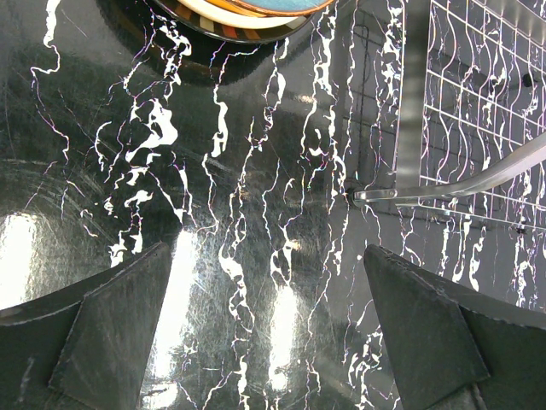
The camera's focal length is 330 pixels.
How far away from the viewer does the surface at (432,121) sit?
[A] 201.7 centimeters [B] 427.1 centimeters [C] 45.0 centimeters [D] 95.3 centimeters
[C] 45.0 centimeters
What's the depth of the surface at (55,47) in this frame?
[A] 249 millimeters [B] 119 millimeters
[A] 249 millimeters
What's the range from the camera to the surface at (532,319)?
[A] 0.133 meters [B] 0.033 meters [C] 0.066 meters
[C] 0.066 meters
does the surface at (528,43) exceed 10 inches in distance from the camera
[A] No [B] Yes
[B] Yes
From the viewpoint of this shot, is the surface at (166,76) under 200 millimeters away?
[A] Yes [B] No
[B] No
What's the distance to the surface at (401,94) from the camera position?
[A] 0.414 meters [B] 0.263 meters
[A] 0.414 meters
